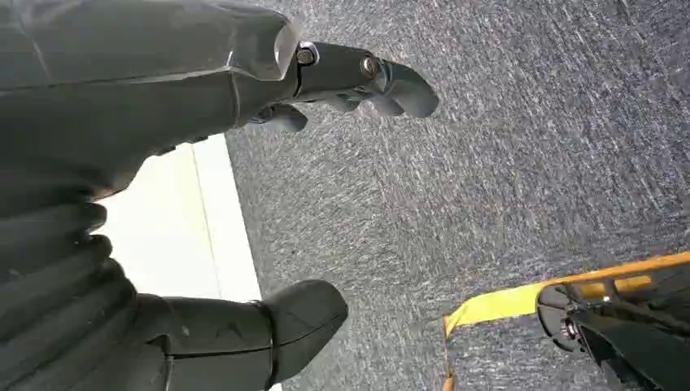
What's the range from the camera to pixel 473,296? (Unit: centimetres) Tell me briefly.
62.6 cm from the camera.
camera distance: pixel 610,195 less than pixel 218,147? Answer yes or no.
yes
Estimate the camera's range to pixel 532,372. (Unit: centimetres) Tell me briefly.
56.2 cm, roughly.
If I'm looking through this camera, how far away is pixel 261,158? (Unit: centimetres) Tell me briefly.
About 108.1 cm.
Distance from pixel 610,195 to pixel 532,372? (Unit: centimetres) Tell me briefly.
approx 30.8 cm
At what distance from the camera does pixel 541,69 appear? (Unit: centimetres) Tell me briefly.
Pixel 541,69 sits about 53.0 cm away.
How far is pixel 318,37 away from pixel 261,158? (Unit: centimetres) Tell me briefly.
Around 39.9 cm, point to point.
What is the Euclidean distance between pixel 218,147 and pixel 541,69? (Unit: centimetres) Tell me briefly.
103.9 cm
